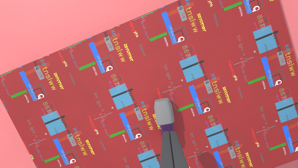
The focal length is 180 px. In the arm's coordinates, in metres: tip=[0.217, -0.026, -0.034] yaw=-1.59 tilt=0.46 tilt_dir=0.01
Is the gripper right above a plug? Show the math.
Plug: pixel (164, 114)
Going straight down, the gripper lands at: (166, 125)
Error right in the picture ≈ -0.002 m
Error up in the picture ≈ 0.009 m
Picture right, in the arm's axes = (cos(yaw), sin(yaw)) = (cos(-1.59), sin(-1.59)) = (-0.019, -1.000)
Picture up, in the arm's axes = (-sin(yaw), cos(yaw)) = (1.000, -0.019)
Move = error right × picture right + error up × picture up = -0.002 × (-0.019, -1.000) + 0.009 × (1.000, -0.019) = (0.009, 0.002) m
New position = tip + move = (0.217, -0.026) + (0.009, 0.002) = (0.226, -0.024) m
Distance to move = √(0.009² + 0.002²) = 0.009 m
Lined up (within 0.02 m)? 0.009 < 0.02, so yes
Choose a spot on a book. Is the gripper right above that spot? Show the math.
Book: pixel (176, 59)
Going straight down, the gripper lands at: (166, 125)
Error right in the picture ≈ 0.009 m
Error up in the picture ≈ 0.053 m
Picture right, in the arm's axes = (cos(yaw), sin(yaw)) = (cos(-1.59), sin(-1.59)) = (-0.019, -1.000)
Picture up, in the arm's axes = (-sin(yaw), cos(yaw)) = (1.000, -0.019)
Move = error right × picture right + error up × picture up = 0.009 × (-0.019, -1.000) + 0.053 × (1.000, -0.019) = (0.053, -0.010) m
New position = tip + move = (0.217, -0.026) + (0.053, -0.010) = (0.270, -0.036) m
Distance to move = √(0.053² + (-0.010)²) = 0.054 m
Lined up (within 0.02 m)? 0.054 ≥ 0.02, so no
